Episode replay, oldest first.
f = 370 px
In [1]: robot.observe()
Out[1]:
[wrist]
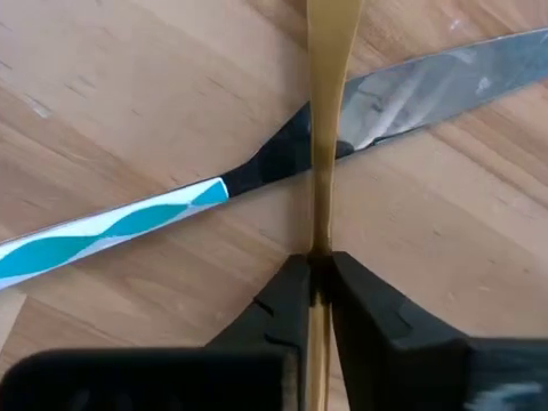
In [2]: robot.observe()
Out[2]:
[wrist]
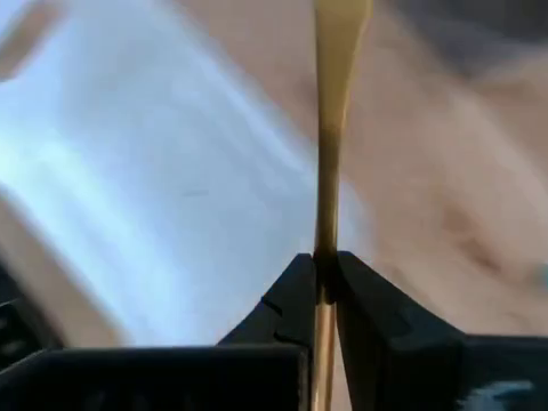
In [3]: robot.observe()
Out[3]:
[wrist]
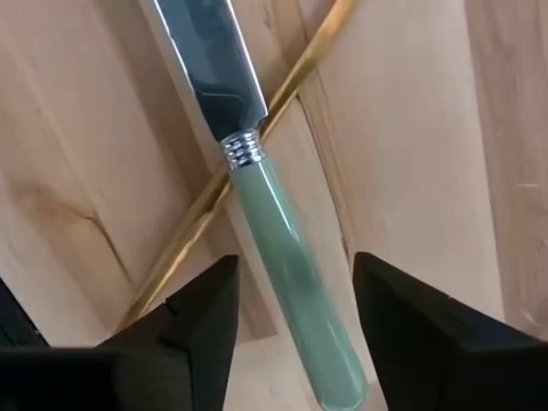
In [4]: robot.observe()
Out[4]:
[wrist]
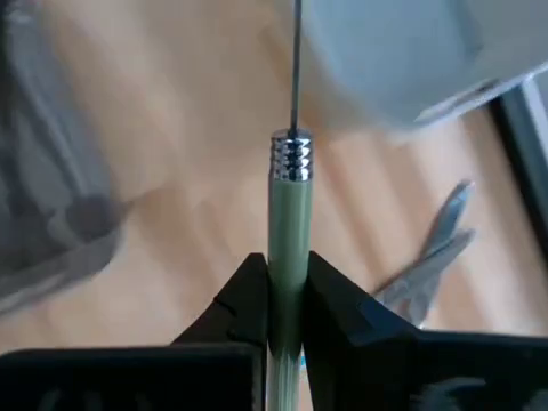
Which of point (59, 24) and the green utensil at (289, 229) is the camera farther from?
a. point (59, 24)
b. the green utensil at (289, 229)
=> a
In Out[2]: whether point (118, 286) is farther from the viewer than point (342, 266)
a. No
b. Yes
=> b
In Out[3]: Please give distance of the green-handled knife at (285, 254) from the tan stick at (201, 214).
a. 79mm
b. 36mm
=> b
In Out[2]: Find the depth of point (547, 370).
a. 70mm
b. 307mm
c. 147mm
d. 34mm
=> d
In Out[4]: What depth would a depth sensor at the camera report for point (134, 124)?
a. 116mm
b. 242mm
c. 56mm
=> b
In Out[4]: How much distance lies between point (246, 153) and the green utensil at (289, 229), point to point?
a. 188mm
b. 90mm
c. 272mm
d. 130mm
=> a
